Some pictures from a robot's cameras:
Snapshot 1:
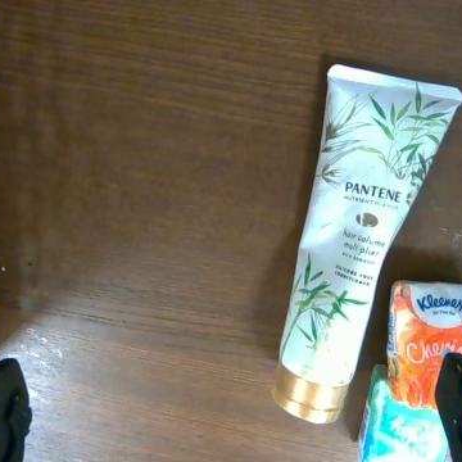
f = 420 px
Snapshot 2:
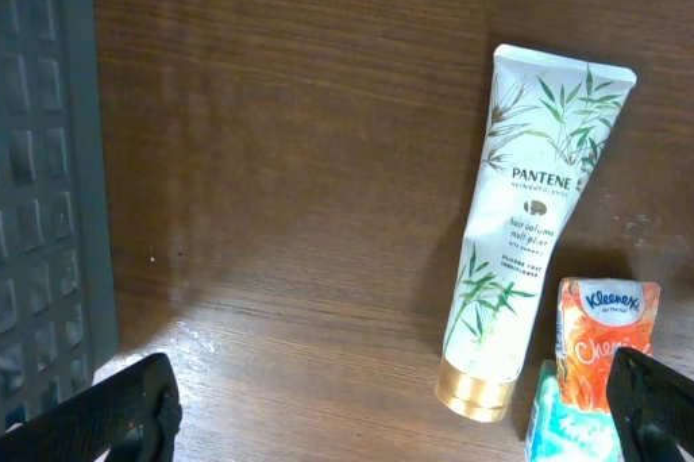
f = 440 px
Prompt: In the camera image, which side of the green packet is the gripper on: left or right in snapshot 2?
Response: left

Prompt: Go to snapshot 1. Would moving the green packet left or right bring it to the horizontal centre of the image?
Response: left

